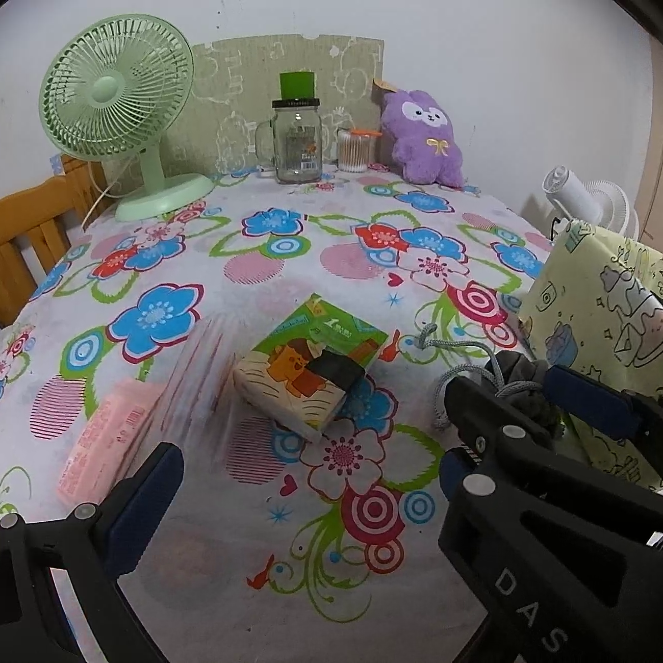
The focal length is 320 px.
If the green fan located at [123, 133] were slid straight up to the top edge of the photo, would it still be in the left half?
yes
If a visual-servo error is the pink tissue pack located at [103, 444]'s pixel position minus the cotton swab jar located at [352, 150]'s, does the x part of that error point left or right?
left
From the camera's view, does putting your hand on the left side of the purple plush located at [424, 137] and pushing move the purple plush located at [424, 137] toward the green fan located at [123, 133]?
no
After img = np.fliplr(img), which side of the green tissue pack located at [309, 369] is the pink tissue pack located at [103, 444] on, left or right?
right
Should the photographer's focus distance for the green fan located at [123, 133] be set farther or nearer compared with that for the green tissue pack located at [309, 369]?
farther
